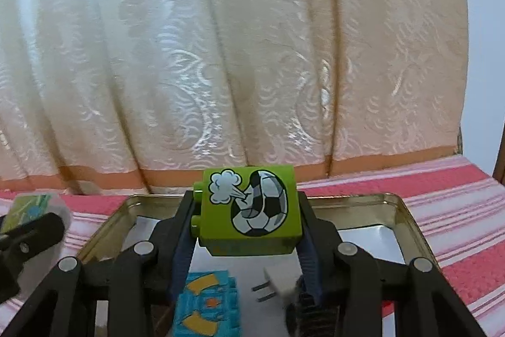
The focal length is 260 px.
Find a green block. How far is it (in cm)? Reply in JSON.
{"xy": [248, 206], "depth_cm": 9.6}
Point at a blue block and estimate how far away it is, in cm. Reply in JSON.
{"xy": [208, 313], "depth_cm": 14.5}
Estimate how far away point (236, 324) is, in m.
0.140
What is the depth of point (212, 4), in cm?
27.5
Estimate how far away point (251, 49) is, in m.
0.299
